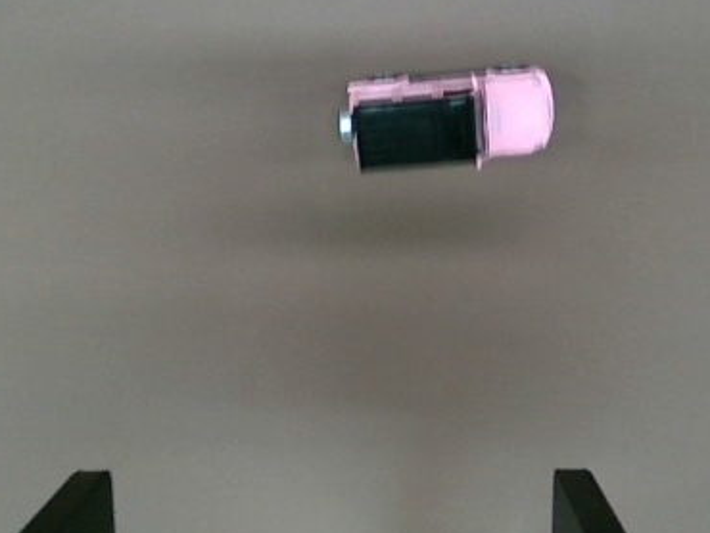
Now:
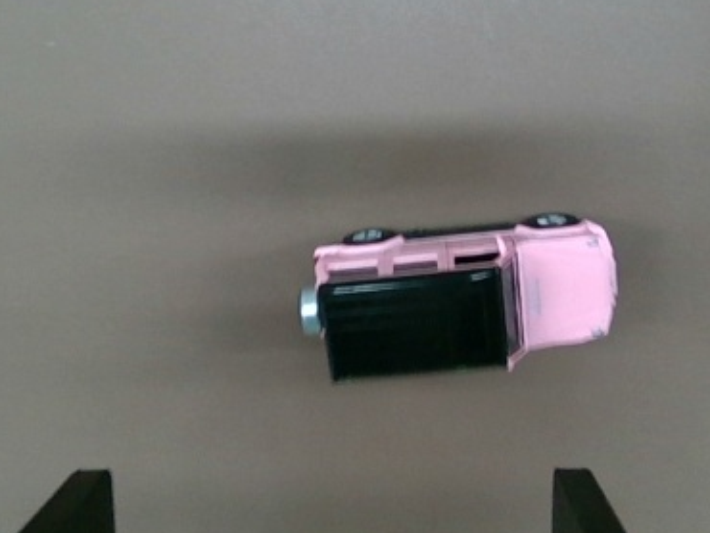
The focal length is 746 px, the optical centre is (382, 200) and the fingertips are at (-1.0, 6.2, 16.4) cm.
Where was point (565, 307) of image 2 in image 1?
[517, 127]
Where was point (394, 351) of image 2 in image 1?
[402, 152]
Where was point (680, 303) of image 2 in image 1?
[599, 131]
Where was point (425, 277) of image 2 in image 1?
[423, 102]
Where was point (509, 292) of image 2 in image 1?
[479, 115]
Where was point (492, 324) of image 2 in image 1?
[467, 135]
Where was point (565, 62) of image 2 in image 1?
out of view
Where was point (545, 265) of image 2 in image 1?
[504, 97]
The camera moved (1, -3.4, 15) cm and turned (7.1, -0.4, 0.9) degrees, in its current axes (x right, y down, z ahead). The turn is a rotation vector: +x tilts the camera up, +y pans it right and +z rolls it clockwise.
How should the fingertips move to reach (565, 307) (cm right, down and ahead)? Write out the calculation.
Same point in image 1: (517, 127)
Lens distortion: small
Corrected for the turn = (517, 127) rotated by (-7.1, 0.4, -0.9) degrees = (521, 217)
Parallax in y = 217 - 307 = -90 px
Pixels from centre = 217 - 200 = 17 px
Depth = (focal length * move down - pixels from centre * move ahead) / parallax = (746 * (-3.4) - 17 * 15) / (-90) = (-2536.4 - 255) / (-90) = -2791.4 / (-90) = 31.0 cm
Right of the camera = (x - centre x) * depth / focal length = (565 - 382) * 31.0 / 746 = 7.6 cm
Down from the camera = (y - centre y) * depth / focal length = (307 - 200) * 31.0 / 746 = 4.4 cm
From the fingertips = (right, down, depth) - fingertips = (7.6, 4.4, 31.0) - (-1.0, 6.2, 16.4) = (8.6, -1.8, 14.6) cm
Is that point where the fingertips would close? no
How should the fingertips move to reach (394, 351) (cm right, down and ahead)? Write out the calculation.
Same point in image 1: (402, 152)
Lens distortion: small
Corrected for the turn = (402, 152) rotated by (-7.1, 0.4, -0.9) degrees = (407, 244)
Parallax in y = 244 - 351 = -107 px
Pixels from centre = 244 - 200 = 44 px
Depth = (focal length * move down - pixels from centre * move ahead) / parallax = (746 * (-3.4) - 44 * 15) / (-107) = (-2536.4 - 660) / (-107) = -3196.4 / (-107) = 29.9 cm
Right of the camera = (x - centre x) * depth / focal length = (394 - 382) * 29.9 / 746 = 0.5 cm
Down from the camera = (y - centre y) * depth / focal length = (351 - 200) * 29.9 / 746 = 6.1 cm
From the fingertips = (right, down, depth) - fingertips = (0.5, 6.1, 29.9) - (-1.0, 6.2, 16.4) = (1.5, -0.1, 13.5) cm
Is that point where the fingertips would close? no
